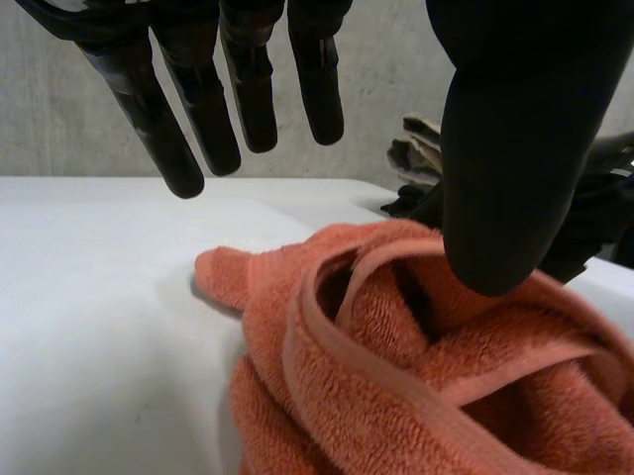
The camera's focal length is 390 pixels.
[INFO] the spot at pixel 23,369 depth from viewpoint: 21 cm
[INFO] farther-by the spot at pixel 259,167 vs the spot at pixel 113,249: 45 cm
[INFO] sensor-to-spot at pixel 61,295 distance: 28 cm
